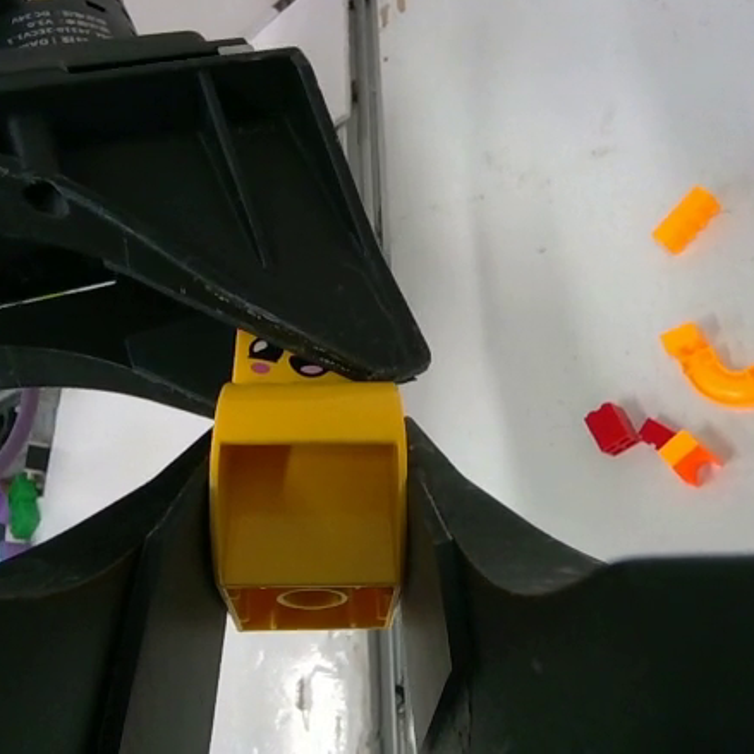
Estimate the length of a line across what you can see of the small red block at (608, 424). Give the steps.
Real size ≈ 2.3 cm
Opposite edges: (599, 408), (625, 451)
Apparent size = √((625 - 599)² + (451 - 408)²) = 50 px
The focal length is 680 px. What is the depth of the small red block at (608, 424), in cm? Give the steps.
Depth = focal length · real size / apparent size = 680 · 2.3 / 50 = 31.3 cm
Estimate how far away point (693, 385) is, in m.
0.32
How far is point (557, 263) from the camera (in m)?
0.39
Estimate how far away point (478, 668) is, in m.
0.06
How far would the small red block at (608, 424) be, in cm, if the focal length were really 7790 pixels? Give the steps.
Depth = focal length · real size / apparent size = 7790 · 2.3 / 50 = 358.3 cm
